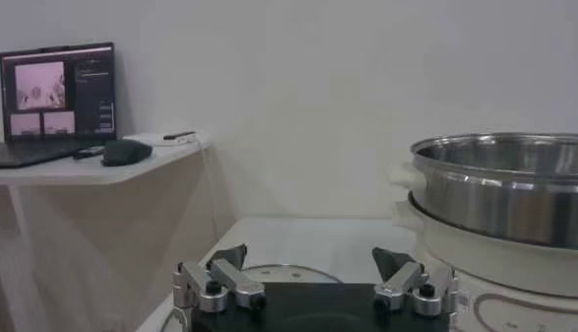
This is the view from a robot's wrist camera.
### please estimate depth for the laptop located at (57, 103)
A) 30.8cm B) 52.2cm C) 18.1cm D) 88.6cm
D) 88.6cm

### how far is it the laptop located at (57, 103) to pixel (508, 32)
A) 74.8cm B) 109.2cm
B) 109.2cm

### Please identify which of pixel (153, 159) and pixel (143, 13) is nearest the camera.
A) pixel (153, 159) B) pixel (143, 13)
A) pixel (153, 159)

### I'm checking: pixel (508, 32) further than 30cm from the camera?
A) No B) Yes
B) Yes

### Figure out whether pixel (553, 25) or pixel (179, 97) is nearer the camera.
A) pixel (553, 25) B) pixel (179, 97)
A) pixel (553, 25)

